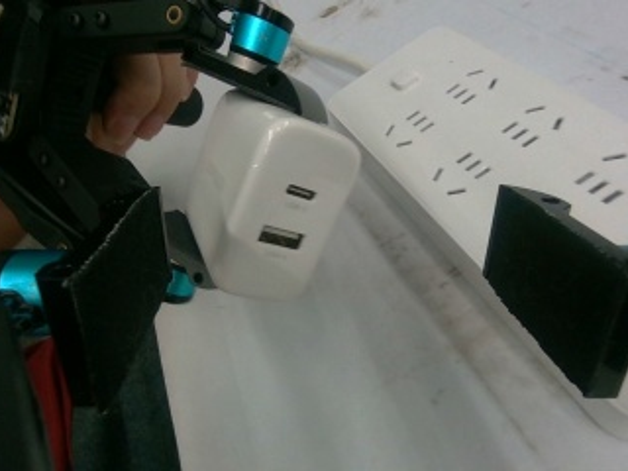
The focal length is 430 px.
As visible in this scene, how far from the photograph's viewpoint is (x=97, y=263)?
75mm

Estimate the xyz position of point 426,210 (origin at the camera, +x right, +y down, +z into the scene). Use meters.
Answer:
(0.050, -0.011, 0.193)

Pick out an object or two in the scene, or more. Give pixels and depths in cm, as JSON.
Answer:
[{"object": "strip", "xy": [515, 148], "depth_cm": 19.2}, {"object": "charger", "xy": [271, 207], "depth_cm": 11.4}]

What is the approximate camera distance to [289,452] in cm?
18.9

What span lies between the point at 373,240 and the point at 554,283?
0.460ft

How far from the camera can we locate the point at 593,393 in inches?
3.24

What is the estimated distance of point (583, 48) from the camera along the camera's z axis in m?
0.243

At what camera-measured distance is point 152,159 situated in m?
0.350

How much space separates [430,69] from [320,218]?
0.157m

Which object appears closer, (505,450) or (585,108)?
(505,450)

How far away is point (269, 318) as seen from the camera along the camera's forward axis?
0.229 m

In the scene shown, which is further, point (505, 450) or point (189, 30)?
point (505, 450)

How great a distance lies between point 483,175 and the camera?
0.627 feet

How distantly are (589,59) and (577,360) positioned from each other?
0.218 m

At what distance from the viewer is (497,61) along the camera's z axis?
0.220 m

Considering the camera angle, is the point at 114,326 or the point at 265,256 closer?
the point at 114,326

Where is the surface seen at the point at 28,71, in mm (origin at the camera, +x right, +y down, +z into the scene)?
(-91, -52, 130)

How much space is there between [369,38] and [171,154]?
18.0cm
